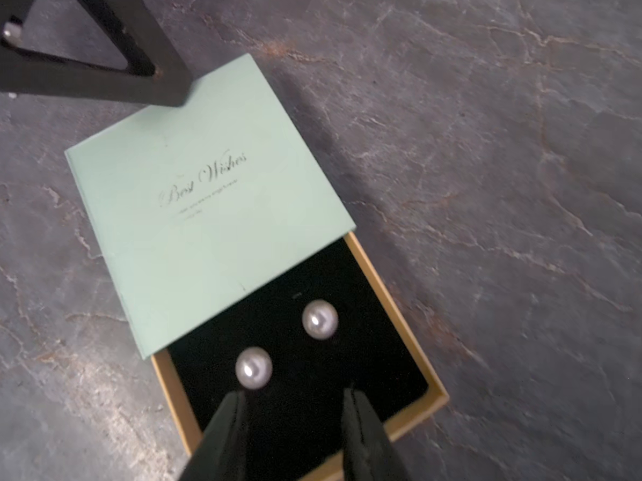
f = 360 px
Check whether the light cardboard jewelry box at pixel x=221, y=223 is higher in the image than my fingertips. Yes.
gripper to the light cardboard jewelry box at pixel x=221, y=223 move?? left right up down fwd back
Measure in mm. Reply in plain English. Estimate: 28 mm to the left, 21 mm up and 61 mm forward.
